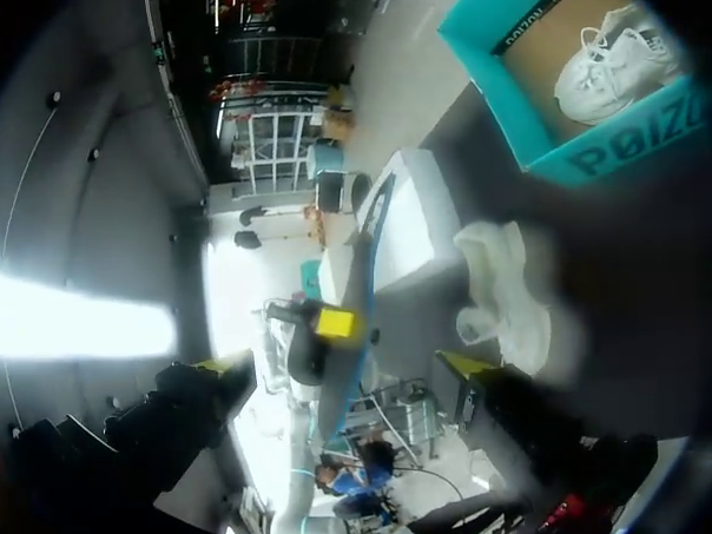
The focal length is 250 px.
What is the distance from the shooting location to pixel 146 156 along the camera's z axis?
2.391 meters

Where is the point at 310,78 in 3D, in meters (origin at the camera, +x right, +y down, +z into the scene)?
(-0.622, -2.683, 2.759)

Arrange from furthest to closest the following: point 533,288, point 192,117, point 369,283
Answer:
point 192,117
point 533,288
point 369,283

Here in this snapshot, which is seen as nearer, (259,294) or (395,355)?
(395,355)

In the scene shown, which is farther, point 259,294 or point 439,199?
point 259,294

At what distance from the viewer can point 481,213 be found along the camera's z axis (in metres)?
0.459

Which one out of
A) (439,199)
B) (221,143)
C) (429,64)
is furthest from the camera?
(221,143)

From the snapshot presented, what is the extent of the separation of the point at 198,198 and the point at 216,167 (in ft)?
2.454

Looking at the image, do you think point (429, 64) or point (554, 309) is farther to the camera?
point (429, 64)

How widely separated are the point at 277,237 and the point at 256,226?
0.496 meters

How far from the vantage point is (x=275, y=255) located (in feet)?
15.059

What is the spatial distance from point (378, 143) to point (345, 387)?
2634mm

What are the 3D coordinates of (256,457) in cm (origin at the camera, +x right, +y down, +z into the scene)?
(-194.7, 384.9, 360.7)

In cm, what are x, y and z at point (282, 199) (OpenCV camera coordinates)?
(-150.2, -137.2, 480.9)

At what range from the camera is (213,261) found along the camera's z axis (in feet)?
14.016

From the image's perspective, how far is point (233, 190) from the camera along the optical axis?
4.612 meters

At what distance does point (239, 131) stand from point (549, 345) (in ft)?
15.045

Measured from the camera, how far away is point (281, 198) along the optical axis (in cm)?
480.8

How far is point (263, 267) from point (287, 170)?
6.405 feet

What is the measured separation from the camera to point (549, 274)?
1.050 feet

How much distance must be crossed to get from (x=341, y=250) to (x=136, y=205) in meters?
3.376

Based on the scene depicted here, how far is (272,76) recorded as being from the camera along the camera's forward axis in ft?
8.409

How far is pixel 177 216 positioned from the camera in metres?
4.095
